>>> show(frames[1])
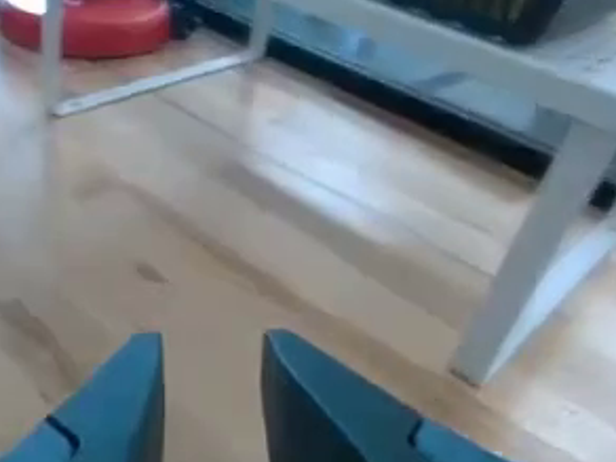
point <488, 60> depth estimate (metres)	0.25
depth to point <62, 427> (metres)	0.07
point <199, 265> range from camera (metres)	0.34
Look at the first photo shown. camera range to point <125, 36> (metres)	0.53
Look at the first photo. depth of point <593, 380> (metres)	0.34
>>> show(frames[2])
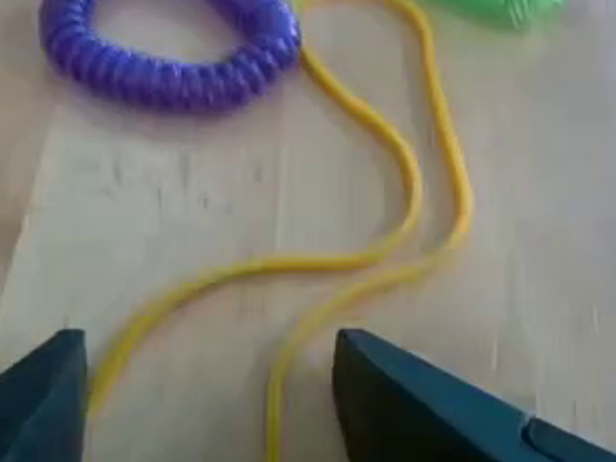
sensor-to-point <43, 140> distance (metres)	0.13
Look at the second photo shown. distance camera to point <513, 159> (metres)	0.15
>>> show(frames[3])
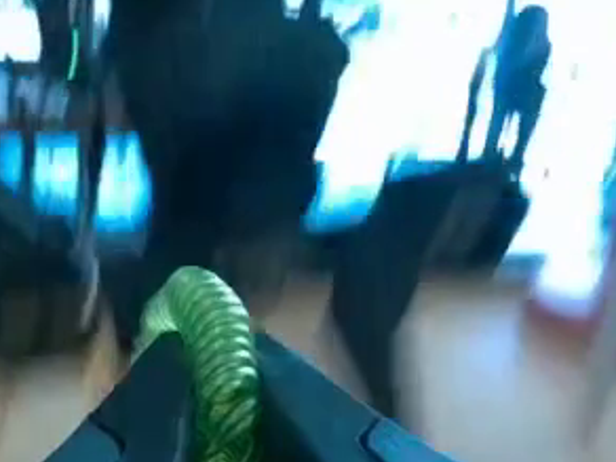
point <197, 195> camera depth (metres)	0.20
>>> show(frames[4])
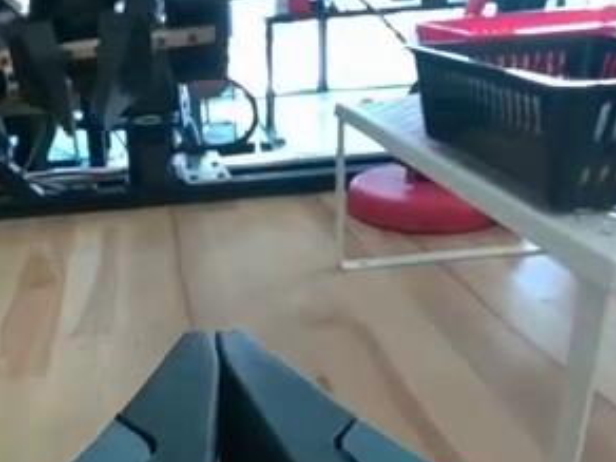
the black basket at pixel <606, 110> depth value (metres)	0.27
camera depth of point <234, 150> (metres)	0.84
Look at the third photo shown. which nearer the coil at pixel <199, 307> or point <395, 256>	coil at pixel <199, 307>
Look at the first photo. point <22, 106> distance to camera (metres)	0.44
